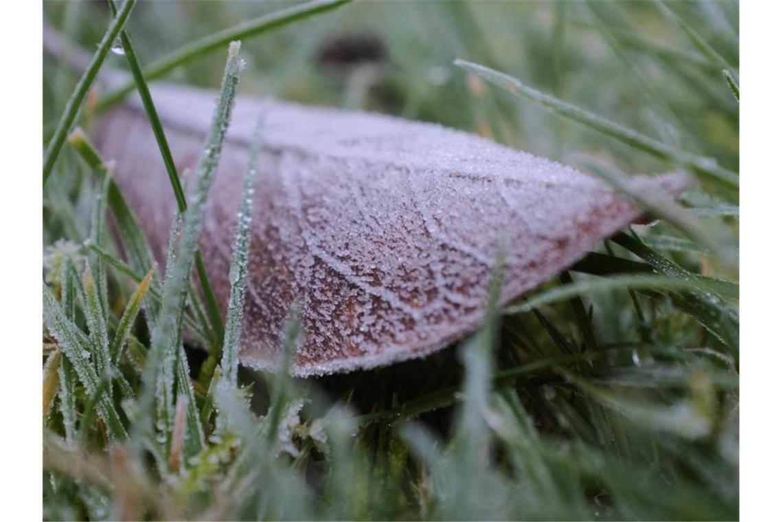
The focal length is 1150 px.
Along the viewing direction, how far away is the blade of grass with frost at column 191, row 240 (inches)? 4.8
